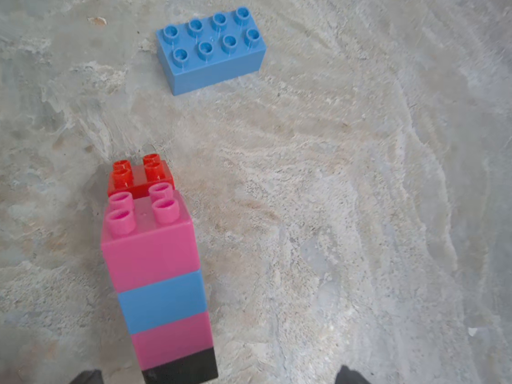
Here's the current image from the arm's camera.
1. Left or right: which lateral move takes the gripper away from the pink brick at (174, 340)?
right
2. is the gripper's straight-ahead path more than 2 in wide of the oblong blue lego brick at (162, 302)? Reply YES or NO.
NO
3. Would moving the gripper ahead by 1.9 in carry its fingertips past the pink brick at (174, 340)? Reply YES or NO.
YES
